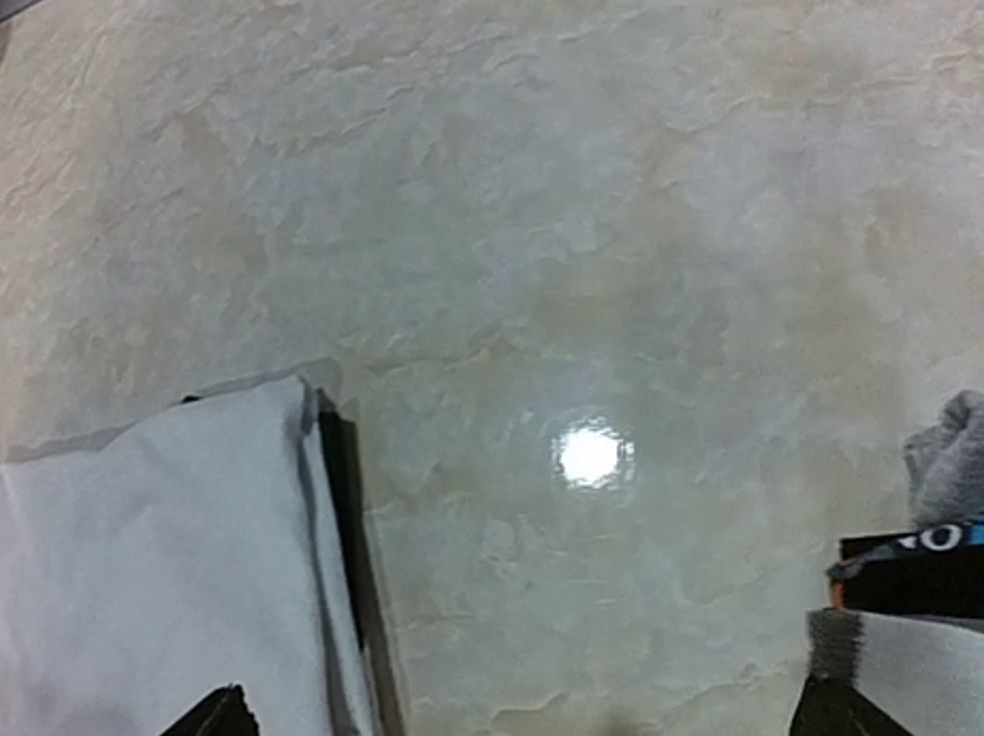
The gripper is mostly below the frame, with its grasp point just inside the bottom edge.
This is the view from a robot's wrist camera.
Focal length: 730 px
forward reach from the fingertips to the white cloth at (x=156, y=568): 0.157 metres.
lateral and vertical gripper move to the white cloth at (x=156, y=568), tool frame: Left by 0.158 metres, down by 0.116 metres.
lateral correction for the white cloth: Left.
